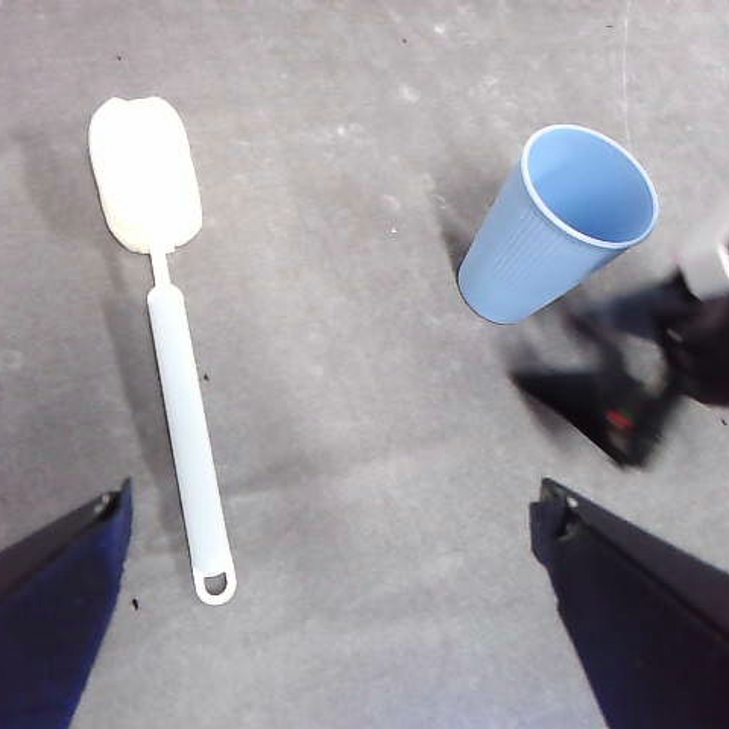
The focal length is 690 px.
the handle lateral position vs fingertips (millimetres; use signs: + is right) = -86
the handle along-axis distance ahead of gripper (millimetres) = 239
